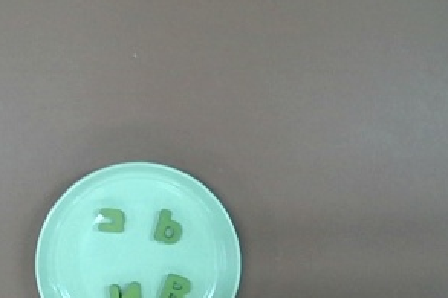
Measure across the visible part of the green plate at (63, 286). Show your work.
Physical size ≈ 20.0 cm
Edge pixels: (35, 264), (240, 264)
Apparent size = 240 - 35 = 205 px
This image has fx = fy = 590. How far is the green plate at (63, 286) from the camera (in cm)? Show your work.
Distance from the camera = focal length × physical size / apparent size = 590 × 20.0 / 205 = 57.6 cm
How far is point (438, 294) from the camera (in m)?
0.619
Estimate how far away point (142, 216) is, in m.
0.597
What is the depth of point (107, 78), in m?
0.595
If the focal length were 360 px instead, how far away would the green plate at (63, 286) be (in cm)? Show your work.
Distance from the camera = focal length × physical size / apparent size = 360 × 20.0 / 205 = 35.1 cm
